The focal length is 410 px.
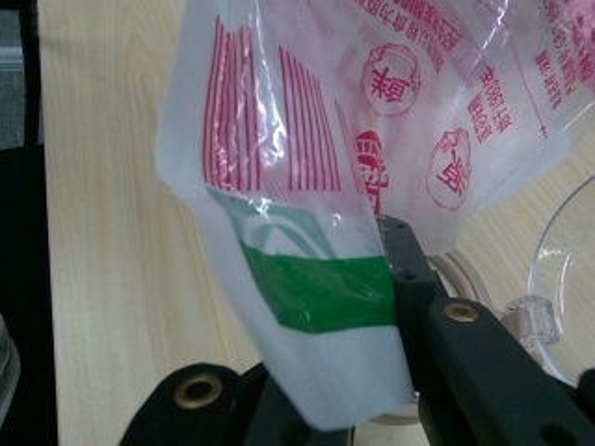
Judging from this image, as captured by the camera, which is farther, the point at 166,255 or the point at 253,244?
the point at 166,255

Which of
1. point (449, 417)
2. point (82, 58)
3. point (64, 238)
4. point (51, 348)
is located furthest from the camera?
point (82, 58)

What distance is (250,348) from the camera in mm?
228

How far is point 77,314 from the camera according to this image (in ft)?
0.742

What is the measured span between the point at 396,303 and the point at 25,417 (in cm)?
28.9

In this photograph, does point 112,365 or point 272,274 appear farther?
point 112,365

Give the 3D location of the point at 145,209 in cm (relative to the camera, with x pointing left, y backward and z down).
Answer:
(9.6, -26.7, -0.9)

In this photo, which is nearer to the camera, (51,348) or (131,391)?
(131,391)

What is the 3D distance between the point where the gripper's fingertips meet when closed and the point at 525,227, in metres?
0.251

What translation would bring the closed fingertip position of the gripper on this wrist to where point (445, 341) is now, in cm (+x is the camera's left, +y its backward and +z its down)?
(-0.5, 4.7, 1.3)

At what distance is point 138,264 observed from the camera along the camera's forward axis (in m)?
0.246

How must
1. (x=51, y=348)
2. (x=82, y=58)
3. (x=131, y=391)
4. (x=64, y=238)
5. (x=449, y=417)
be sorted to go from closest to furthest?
(x=449, y=417), (x=131, y=391), (x=64, y=238), (x=51, y=348), (x=82, y=58)

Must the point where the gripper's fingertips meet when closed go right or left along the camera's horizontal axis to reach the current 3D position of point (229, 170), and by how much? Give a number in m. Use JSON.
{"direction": "left", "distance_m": 0.031}

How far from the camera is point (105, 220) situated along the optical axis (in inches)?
10.21

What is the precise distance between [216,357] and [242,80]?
18.0cm

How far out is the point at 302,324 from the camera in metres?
0.067

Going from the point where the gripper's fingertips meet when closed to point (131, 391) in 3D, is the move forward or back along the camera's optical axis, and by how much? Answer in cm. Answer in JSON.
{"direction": "forward", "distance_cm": 9.7}

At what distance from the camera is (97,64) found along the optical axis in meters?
0.334

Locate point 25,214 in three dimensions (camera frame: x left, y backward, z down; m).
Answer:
(0.212, -0.335, -0.007)

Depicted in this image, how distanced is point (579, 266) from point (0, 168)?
1.562 ft

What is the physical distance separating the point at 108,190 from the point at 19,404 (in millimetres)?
145

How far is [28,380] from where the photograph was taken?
27.7 centimetres

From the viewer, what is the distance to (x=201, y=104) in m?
0.076

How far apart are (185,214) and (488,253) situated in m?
0.214

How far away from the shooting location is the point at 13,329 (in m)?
0.288

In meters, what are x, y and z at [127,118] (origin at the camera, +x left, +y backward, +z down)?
(0.124, -0.308, -0.077)
